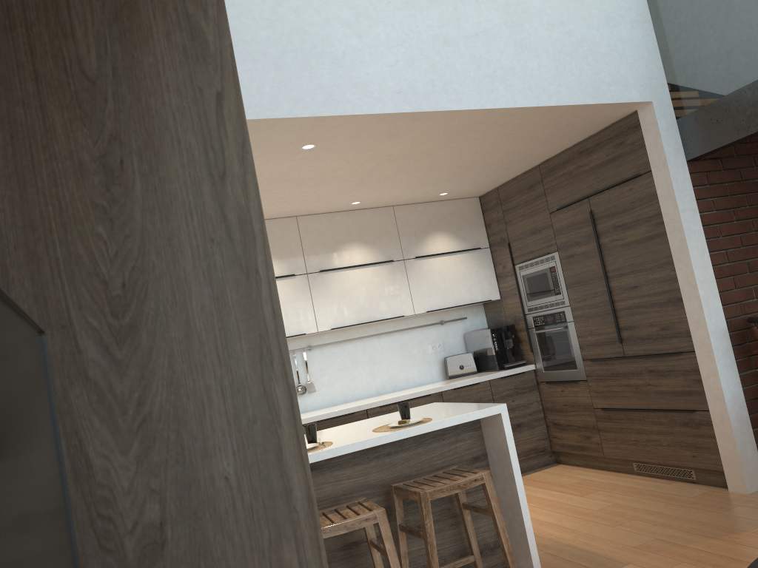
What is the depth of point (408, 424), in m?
3.219
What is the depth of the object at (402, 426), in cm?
326.3
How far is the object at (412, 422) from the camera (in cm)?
318.4
